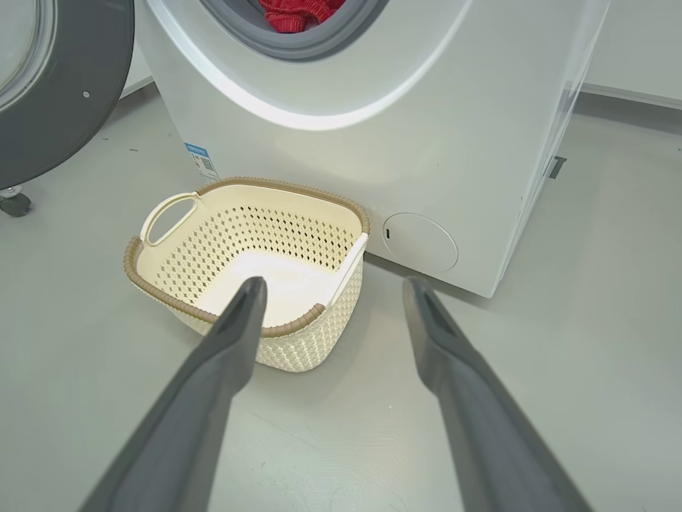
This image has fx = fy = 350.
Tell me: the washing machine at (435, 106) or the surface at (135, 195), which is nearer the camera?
the washing machine at (435, 106)
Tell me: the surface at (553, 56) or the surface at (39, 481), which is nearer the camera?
the surface at (553, 56)
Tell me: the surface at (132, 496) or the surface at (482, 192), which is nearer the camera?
the surface at (132, 496)
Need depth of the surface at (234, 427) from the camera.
0.395 m
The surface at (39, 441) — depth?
0.392 m
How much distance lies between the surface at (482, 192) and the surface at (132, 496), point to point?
0.399 m
